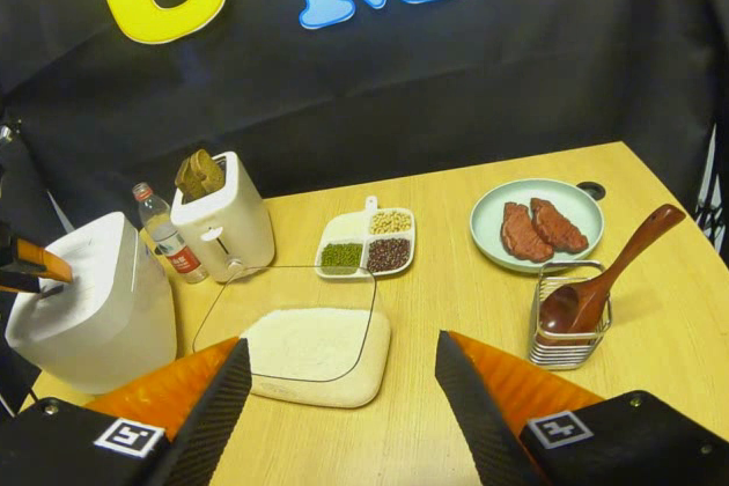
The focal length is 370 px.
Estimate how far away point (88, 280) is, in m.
0.403
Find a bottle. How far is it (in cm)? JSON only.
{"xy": [157, 225], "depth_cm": 55.7}
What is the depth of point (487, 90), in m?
0.699
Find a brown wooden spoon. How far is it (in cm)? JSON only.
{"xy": [574, 303], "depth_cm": 28.9}
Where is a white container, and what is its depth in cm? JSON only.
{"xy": [96, 332], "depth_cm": 35.1}
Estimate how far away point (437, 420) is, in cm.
30.7
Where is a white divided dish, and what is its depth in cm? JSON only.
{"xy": [348, 230], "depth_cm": 62.1}
